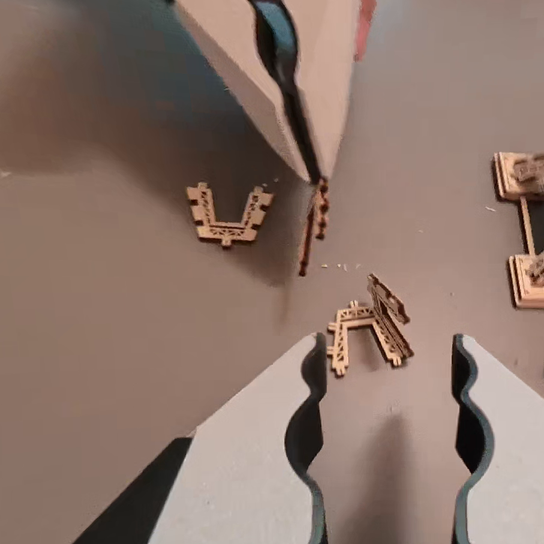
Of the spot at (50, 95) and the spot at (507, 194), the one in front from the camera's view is the spot at (507, 194).
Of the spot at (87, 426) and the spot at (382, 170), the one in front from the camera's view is the spot at (87, 426).
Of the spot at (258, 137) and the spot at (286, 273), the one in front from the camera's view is the spot at (286, 273).
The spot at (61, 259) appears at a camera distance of 9 inches.
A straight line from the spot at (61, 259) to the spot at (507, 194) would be 8 inches long.
